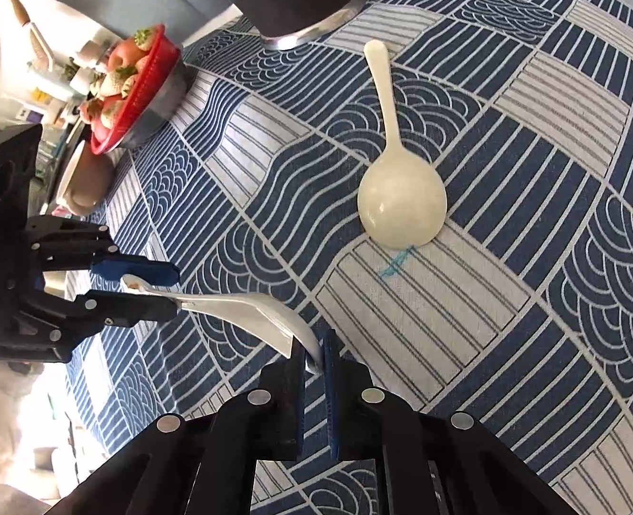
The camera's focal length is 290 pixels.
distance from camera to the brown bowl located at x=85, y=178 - 0.29 m
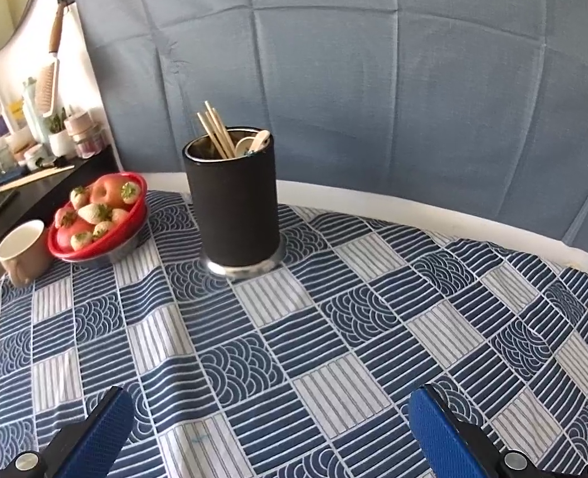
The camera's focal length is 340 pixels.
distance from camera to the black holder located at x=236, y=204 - 0.38 m
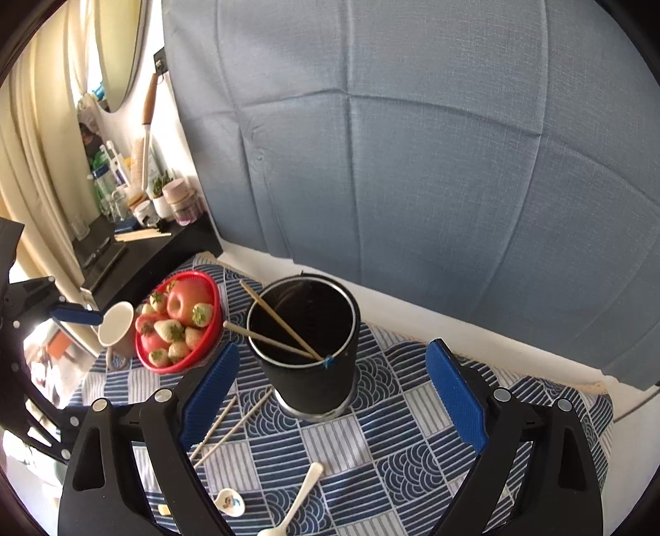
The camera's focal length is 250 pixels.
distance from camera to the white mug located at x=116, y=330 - 0.34 m
